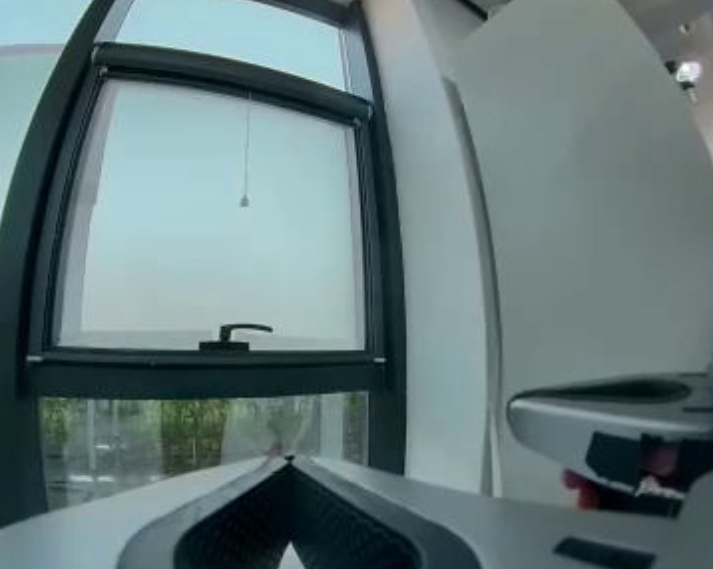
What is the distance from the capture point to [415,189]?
0.85 m

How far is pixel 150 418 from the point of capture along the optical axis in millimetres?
546

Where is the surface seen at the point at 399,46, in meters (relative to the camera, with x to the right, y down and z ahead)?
(0.181, -0.816, 0.928)

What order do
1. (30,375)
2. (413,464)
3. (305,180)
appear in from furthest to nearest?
(305,180) > (413,464) > (30,375)

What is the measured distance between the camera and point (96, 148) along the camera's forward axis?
0.57 meters

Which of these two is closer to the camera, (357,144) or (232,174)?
(232,174)

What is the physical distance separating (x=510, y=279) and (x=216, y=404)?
2.305 ft

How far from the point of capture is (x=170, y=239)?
639mm

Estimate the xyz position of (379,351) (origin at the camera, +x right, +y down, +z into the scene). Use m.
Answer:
(0.064, 0.177, 0.801)

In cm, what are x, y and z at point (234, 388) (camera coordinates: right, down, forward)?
(-26.3, 23.0, 59.3)

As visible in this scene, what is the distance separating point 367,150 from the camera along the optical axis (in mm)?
935

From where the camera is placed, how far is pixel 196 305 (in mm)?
645

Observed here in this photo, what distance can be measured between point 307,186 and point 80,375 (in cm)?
77.7

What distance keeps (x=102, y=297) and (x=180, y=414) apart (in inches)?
13.27

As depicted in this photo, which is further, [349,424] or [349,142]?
[349,142]

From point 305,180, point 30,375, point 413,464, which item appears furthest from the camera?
point 305,180

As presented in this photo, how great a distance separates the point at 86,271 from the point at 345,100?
900 millimetres

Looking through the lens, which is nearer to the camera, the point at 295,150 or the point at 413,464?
the point at 413,464

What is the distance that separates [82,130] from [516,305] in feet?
3.36

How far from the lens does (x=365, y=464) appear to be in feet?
2.70

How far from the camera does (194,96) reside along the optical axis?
0.75 m

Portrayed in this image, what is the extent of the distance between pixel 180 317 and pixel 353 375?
46.0cm

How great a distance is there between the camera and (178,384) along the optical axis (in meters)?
0.53
